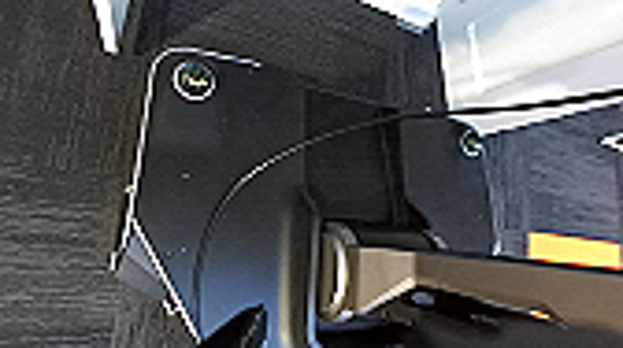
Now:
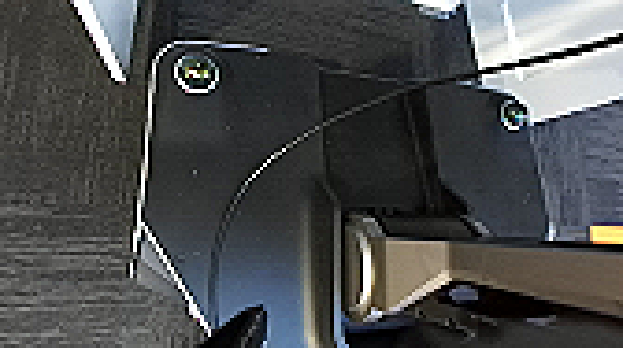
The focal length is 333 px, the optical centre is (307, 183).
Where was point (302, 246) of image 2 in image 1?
[281, 250]
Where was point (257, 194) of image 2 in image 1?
[243, 200]
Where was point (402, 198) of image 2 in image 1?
[372, 211]
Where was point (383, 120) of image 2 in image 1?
[360, 139]
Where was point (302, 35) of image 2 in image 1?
[287, 49]
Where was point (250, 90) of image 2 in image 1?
[242, 102]
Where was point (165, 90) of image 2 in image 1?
[161, 93]
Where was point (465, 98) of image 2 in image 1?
[432, 125]
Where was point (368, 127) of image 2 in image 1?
[346, 144]
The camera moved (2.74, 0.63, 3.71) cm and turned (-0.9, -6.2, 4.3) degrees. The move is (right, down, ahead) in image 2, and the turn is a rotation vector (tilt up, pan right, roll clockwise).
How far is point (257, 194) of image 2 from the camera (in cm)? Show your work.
In image 1: (243, 200)
Lens distortion: small
Corrected for the turn = (243, 200) rotated by (0.9, 6.2, -4.3) degrees = (281, 198)
Shift in x = 281 - 257 = 24 px
Pixels from centre = 281 - 307 = -26 px
Depth = (focal length * move right - pixels from centre * move ahead) / shift = (333 * 2.74 - (-26) * 3.71) / 24 = (912.42 - (-96.46)) / 24 = 1008.88 / 24 = 42.0 cm
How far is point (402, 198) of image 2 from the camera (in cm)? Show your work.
In image 1: (372, 211)
Lens distortion: small
Corrected for the turn = (372, 211) rotated by (0.9, 6.2, -4.3) degrees = (412, 200)
Shift in x = 412 - 402 = 10 px
Pixels from centre = 412 - 307 = 105 px
Depth = (focal length * move right - pixels from centre * move ahead) / shift = (333 * 2.74 - 105 * 3.71) / 10 = (912.42 - 389.55) / 10 = 522.87 / 10 = 52.3 cm
